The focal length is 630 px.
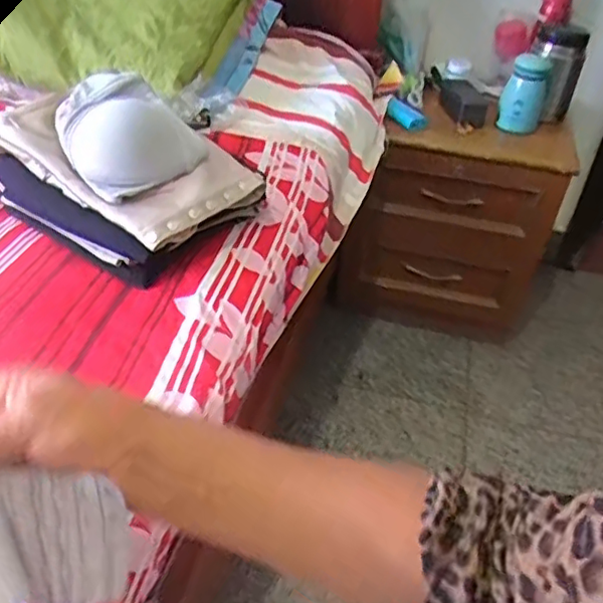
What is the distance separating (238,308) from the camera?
0.708m

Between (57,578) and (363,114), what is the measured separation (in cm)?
96.2

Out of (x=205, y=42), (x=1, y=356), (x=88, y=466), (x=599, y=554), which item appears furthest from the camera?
(x=205, y=42)

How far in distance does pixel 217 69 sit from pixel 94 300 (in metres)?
0.532

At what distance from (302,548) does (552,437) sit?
3.299ft

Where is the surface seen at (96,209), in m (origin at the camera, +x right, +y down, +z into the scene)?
(-0.228, -0.102, 0.705)

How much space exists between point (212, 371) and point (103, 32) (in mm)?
696

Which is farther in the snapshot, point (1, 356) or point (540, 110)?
point (540, 110)

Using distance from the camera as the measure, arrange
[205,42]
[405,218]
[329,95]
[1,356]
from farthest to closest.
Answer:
[405,218] > [329,95] > [205,42] > [1,356]

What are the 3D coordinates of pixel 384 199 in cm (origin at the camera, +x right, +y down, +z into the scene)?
(16.5, -20.3, 126.1)

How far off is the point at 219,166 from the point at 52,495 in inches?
19.83

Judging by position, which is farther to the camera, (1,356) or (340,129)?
(340,129)

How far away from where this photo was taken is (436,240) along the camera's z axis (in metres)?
1.305

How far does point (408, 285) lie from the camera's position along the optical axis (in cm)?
138.3

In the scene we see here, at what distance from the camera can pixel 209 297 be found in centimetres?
69.7

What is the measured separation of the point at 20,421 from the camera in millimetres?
310

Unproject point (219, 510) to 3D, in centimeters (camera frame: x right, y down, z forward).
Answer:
(-4.5, 11.5, 34.8)

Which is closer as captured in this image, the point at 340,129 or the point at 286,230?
the point at 286,230

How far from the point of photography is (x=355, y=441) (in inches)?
46.21

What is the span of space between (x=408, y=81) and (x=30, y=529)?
3.816 ft

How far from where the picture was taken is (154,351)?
633 mm

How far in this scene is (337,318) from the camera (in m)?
1.366

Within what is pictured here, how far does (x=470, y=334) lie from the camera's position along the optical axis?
1.493 m
